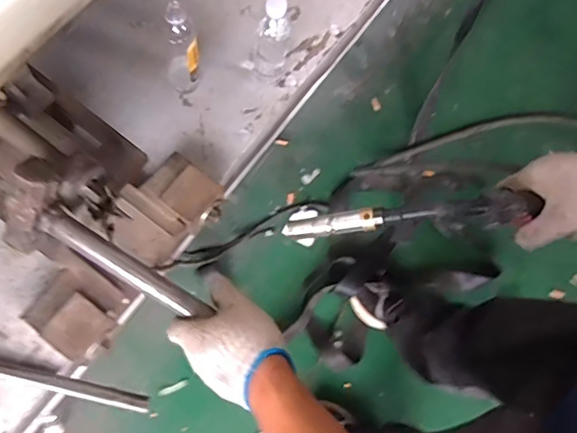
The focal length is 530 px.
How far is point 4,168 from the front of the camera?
632 millimetres

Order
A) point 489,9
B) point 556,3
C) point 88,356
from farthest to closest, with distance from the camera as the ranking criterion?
point 556,3
point 489,9
point 88,356

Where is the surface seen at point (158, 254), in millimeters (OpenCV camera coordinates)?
(-205, 60, 836)

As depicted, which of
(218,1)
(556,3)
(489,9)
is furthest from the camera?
(556,3)

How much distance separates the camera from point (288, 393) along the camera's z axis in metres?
0.46

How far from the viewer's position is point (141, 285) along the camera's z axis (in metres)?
0.55

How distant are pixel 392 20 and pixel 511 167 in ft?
1.86

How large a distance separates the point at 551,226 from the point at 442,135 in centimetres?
105.5

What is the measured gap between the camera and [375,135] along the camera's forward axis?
155.0cm

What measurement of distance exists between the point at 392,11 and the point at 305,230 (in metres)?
1.27

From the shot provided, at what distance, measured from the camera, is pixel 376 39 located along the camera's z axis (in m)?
1.61

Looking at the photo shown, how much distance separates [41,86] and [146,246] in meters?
0.29

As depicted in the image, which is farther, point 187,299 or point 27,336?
point 27,336

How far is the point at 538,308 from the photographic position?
0.81 meters

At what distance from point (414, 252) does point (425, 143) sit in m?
0.34

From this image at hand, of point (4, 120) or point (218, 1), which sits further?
point (218, 1)

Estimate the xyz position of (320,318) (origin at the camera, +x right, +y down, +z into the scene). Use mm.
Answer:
(80, 254, 1361)

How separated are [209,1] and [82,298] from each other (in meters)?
0.59

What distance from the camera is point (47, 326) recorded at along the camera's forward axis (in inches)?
29.76

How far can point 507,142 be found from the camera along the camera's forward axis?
5.113ft

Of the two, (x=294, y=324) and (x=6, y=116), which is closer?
(x=6, y=116)

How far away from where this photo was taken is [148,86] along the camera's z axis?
933 millimetres

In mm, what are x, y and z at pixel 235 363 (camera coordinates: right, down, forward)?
(-48, 131, 484)
